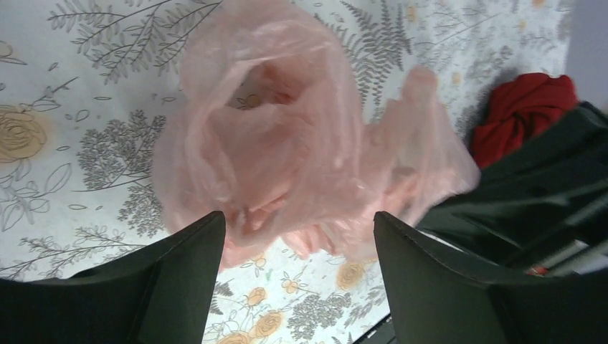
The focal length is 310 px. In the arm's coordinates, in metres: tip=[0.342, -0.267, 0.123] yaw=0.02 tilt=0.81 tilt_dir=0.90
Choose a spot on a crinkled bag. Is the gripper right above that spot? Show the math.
Crinkled bag: pixel (284, 163)
Spot straight below the gripper: (289, 206)
Error right in the picture ≈ -0.001 m
Error up in the picture ≈ 0.023 m
Picture right, in the arm's axes = (cos(yaw), sin(yaw)) = (cos(0.02), sin(0.02)) = (1.000, 0.020)
Picture up, in the arm's axes = (-sin(yaw), cos(yaw)) = (-0.020, 1.000)
Move = error right * picture right + error up * picture up = -0.001 * (1.000, 0.020) + 0.023 * (-0.020, 1.000) = (-0.001, 0.023) m
Goal = tip + move = (0.342, -0.267) + (-0.001, 0.023) = (0.341, -0.244) m
Length of the move = sqrt((-0.001)^2 + 0.023^2) = 0.023 m
Lined up (within 0.02 m)? 0.023 >= 0.02, so no
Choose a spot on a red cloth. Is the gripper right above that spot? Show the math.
Red cloth: pixel (530, 100)
Spot straight below the gripper: (289, 206)
Error right in the picture ≈ 0.359 m
Error up in the picture ≈ 0.047 m
Picture right, in the arm's axes = (cos(yaw), sin(yaw)) = (cos(0.02), sin(0.02)) = (1.000, 0.020)
Picture up, in the arm's axes = (-sin(yaw), cos(yaw)) = (-0.020, 1.000)
Move = error right * picture right + error up * picture up = 0.359 * (1.000, 0.020) + 0.047 * (-0.020, 1.000) = (0.358, 0.054) m
Goal = tip + move = (0.342, -0.267) + (0.358, 0.054) = (0.700, -0.213) m
Length of the move = sqrt(0.358^2 + 0.054^2) = 0.362 m
Lined up (within 0.02 m)? 0.362 >= 0.02, so no
